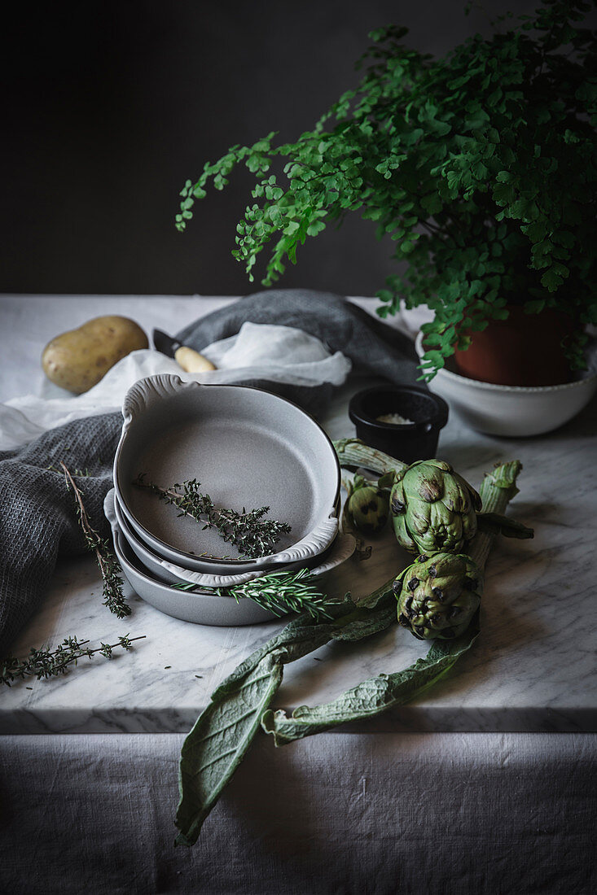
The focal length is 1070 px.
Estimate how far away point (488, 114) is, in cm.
77.5
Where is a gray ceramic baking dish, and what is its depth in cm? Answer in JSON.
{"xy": [206, 601], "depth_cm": 72.2}
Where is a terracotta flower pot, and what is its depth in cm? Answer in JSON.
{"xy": [519, 350], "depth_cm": 90.2}
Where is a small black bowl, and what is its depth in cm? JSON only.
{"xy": [401, 433], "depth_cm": 86.3}
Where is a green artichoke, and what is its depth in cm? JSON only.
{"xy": [438, 595], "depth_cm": 69.6}
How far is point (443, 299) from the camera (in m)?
0.853
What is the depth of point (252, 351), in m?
1.014
